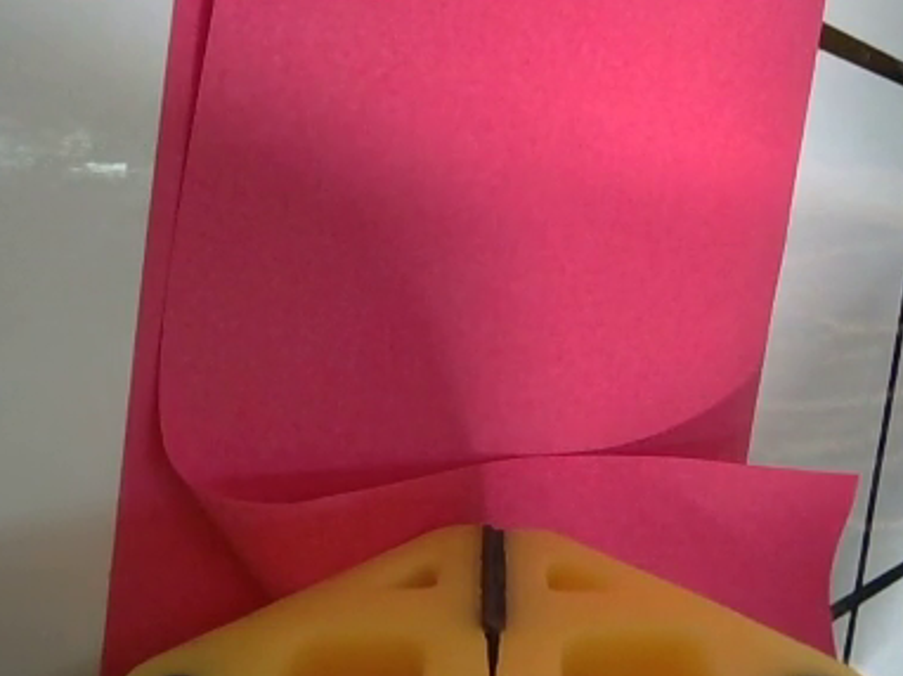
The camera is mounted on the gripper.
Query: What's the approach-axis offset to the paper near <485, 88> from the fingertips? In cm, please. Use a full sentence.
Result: The forward distance from the fingertips along the tool axis to the paper near <485, 88> is 1.8 centimetres.
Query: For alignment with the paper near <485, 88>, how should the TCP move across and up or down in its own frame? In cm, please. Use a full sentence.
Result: To line the gripper up with the paper near <485, 88> in its own frame, it should move 0.1 centimetres to the left and 4.5 centimetres up.
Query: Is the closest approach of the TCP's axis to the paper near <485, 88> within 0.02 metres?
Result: No
